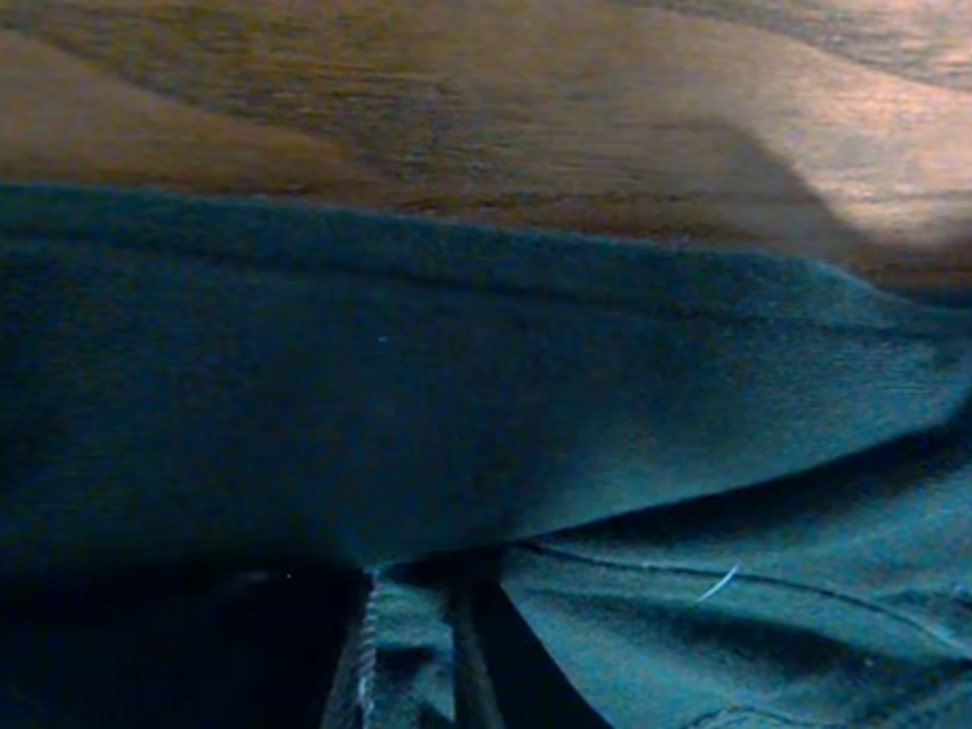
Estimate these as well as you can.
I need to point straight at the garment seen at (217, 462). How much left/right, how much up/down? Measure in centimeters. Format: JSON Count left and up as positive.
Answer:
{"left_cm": 2.2, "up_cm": 2.4}
